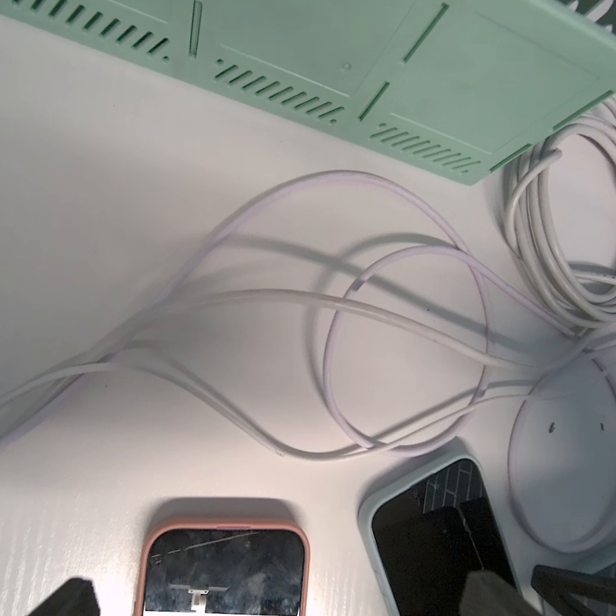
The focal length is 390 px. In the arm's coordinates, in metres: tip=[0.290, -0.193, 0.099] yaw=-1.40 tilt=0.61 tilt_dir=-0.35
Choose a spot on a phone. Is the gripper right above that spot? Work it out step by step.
Phone: pixel (225, 571)
Spot straight below the gripper: (219, 487)
Gap right in the picture ≈ 0.001 m
Gap up in the picture ≈ -0.032 m
Picture right, in the arm's axes = (cos(yaw), sin(yaw)) = (cos(-1.40), sin(-1.40)) = (0.170, -0.985)
Picture up, in the arm's axes = (-sin(yaw), cos(yaw)) = (0.985, 0.170)
Move = gap right × picture right + gap up × picture up = 0.001 × (0.170, -0.985) + (-0.032) × (0.985, 0.170) = (-0.031, -0.006) m
Goal = tip + move = (0.290, -0.193) + (-0.031, -0.006) = (0.259, -0.199) m
Distance to move = √((-0.031)² + (-0.006)²) = 0.032 m
Lined up (within 0.02 m)? 0.032 ≥ 0.02, so no
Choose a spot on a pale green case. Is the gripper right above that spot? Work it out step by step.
Pale green case: pixel (441, 76)
Spot straight below the gripper: (219, 487)
Gap right in the picture ≈ 0.079 m
Gap up in the picture ≈ 0.159 m
Picture right, in the arm's axes = (cos(yaw), sin(yaw)) = (cos(-1.40), sin(-1.40)) = (0.170, -0.985)
Picture up, in the arm's axes = (-sin(yaw), cos(yaw)) = (0.985, 0.170)
Move = gap right × picture right + gap up × picture up = 0.079 × (0.170, -0.985) + 0.159 × (0.985, 0.170) = (0.170, -0.051) m
Goal = tip + move = (0.290, -0.193) + (0.170, -0.051) = (0.460, -0.244) m
Distance to move = √(0.170² + (-0.051)²) = 0.177 m
Lined up (within 0.02 m)? 0.177 ≥ 0.02, so no
